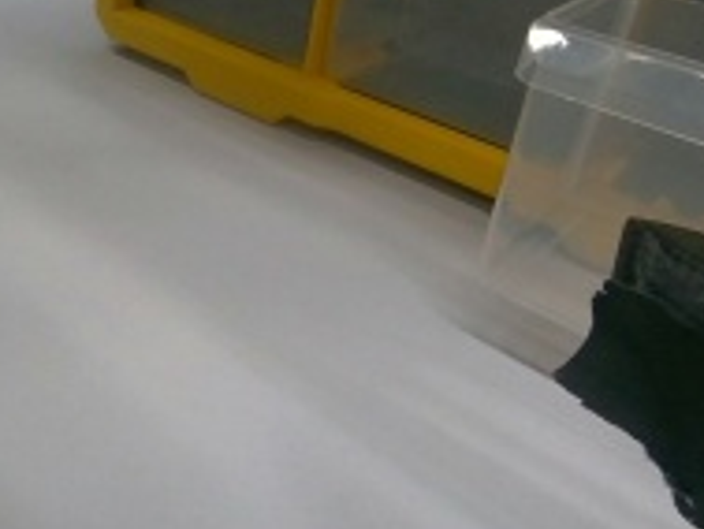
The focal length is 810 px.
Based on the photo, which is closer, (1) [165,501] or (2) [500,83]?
(1) [165,501]

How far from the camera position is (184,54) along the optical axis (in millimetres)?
385

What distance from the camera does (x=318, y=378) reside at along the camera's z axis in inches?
9.40

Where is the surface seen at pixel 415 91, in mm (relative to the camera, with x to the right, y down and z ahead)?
(25, -72, 343)

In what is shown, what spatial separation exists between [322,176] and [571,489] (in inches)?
6.47

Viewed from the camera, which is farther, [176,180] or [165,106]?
[165,106]

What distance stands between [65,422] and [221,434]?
0.135ft

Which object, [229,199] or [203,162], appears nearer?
[229,199]

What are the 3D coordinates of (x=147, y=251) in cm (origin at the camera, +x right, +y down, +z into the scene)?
(-7.1, -0.4, 27.4)

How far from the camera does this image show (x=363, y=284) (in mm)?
282

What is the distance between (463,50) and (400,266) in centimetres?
9.2

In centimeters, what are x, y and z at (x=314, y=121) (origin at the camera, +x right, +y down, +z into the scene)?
(-1.7, -6.4, 36.0)

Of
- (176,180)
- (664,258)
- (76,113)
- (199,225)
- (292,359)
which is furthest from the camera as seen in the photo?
(76,113)

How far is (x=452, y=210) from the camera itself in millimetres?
335

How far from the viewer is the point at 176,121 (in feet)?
1.189

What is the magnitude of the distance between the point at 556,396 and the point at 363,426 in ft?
0.200

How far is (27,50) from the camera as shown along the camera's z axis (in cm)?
40.6

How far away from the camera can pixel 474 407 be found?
242 mm

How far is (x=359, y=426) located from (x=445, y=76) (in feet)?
0.536

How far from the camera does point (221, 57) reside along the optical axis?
1.228ft

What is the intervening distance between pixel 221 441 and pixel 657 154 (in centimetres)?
12.5

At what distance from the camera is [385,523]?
0.201 m

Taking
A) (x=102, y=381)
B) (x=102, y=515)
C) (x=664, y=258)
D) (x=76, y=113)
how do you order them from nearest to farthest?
1. (x=664, y=258)
2. (x=102, y=515)
3. (x=102, y=381)
4. (x=76, y=113)
